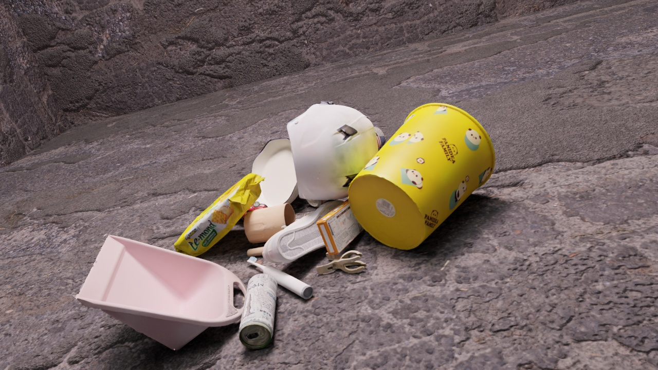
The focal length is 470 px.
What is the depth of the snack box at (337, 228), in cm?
100.4
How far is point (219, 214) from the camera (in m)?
1.118
